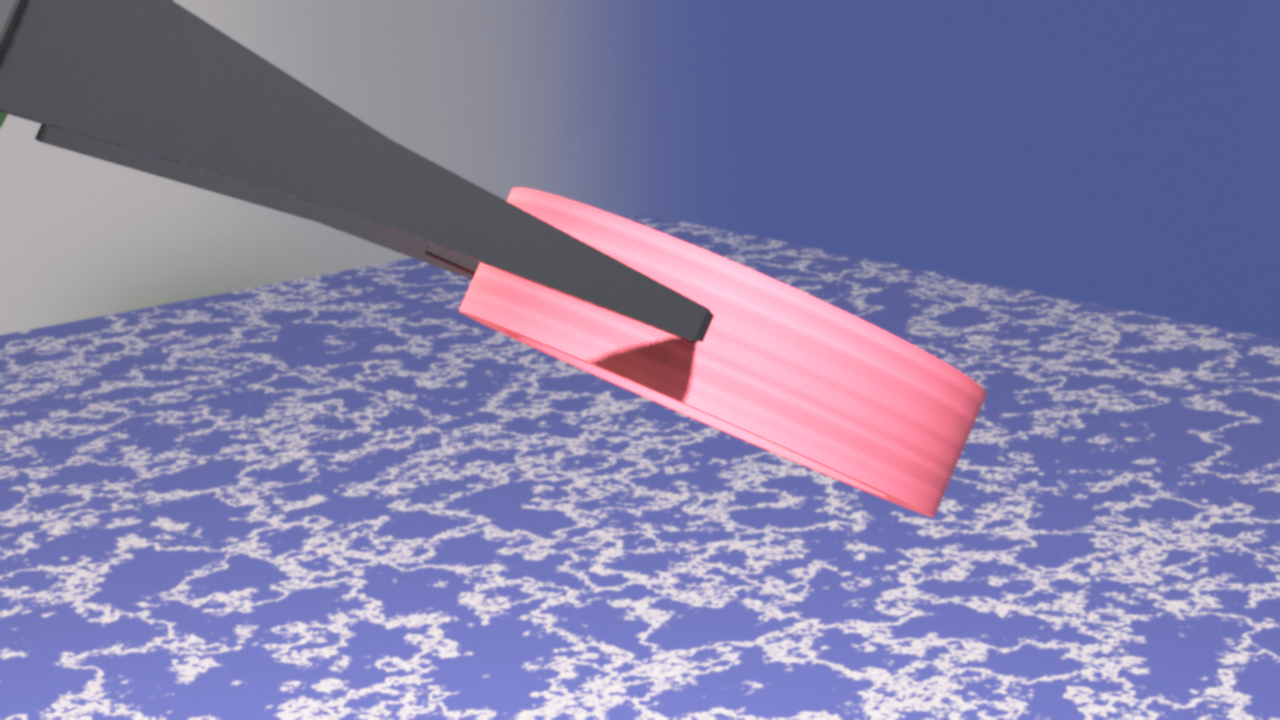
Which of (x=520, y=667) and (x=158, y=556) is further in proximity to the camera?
(x=158, y=556)

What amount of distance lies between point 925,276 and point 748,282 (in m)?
5.047

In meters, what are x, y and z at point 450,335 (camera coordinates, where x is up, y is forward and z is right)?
(0.057, 4.944, -0.442)

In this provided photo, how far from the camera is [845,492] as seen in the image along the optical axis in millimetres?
3704

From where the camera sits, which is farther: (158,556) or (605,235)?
(158,556)

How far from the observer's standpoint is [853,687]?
2891 mm

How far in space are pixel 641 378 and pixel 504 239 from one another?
35 mm

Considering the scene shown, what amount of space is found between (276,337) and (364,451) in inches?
39.90

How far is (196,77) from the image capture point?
31.0cm

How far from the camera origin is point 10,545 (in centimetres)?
361.9

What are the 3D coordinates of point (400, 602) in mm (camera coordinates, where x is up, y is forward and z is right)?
(-375, 3277, -371)

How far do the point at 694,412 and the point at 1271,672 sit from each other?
2.630 meters

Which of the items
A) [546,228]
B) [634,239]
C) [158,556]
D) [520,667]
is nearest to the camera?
[546,228]

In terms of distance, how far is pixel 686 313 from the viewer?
33.0 centimetres

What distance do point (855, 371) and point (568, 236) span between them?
5.4cm

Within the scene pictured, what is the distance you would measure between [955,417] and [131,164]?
0.546 ft

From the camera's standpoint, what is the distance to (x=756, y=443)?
16.61 inches

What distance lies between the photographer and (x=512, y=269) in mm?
323

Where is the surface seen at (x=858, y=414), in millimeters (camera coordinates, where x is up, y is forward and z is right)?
(-9, 346, 36)

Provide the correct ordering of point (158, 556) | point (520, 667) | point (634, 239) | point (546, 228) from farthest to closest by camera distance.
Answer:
1. point (158, 556)
2. point (520, 667)
3. point (634, 239)
4. point (546, 228)

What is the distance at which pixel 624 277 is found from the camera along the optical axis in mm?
327

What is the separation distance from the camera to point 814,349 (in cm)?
34.2
